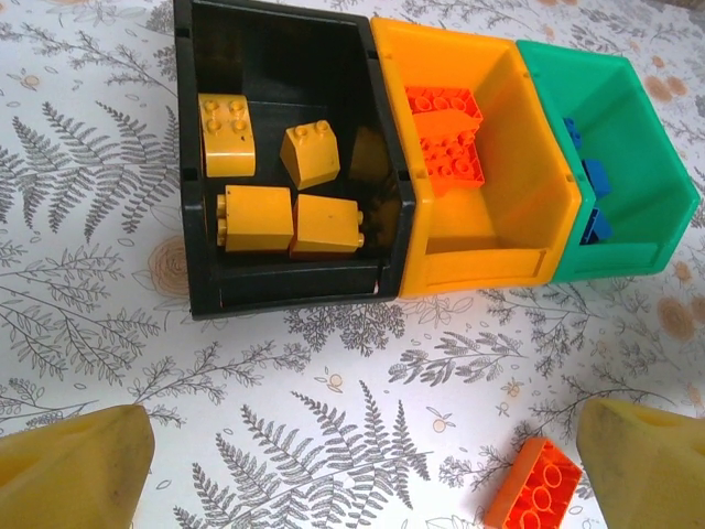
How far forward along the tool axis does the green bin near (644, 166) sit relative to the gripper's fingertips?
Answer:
I'd say 28.0 cm.
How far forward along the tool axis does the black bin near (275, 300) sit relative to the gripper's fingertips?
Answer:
I'd say 13.7 cm.
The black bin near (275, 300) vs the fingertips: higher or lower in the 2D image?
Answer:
The black bin near (275, 300) is higher in the 2D image.
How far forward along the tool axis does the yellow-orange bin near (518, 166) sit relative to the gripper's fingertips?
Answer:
I'd say 24.7 cm.
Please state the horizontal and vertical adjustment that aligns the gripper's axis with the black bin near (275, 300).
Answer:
The gripper should go 4.7 cm to the left and 5.0 cm down.
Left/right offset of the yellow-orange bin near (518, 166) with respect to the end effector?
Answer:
Roughly 11.7 cm to the right.
